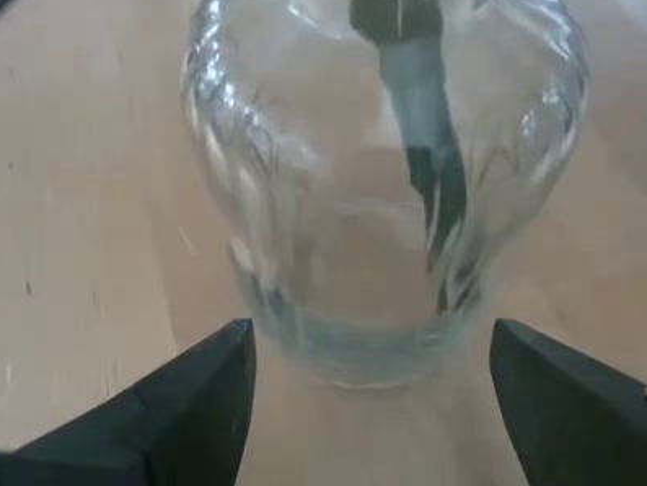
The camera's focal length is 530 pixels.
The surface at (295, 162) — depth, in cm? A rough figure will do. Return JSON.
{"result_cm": 14}
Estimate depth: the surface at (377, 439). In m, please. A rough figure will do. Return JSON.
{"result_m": 0.12}
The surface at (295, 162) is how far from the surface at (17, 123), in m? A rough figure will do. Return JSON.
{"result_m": 0.10}
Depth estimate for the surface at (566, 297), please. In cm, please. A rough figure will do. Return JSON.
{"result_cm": 14}
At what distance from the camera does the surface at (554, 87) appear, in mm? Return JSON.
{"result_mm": 173}
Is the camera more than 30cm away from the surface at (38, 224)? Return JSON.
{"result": false}
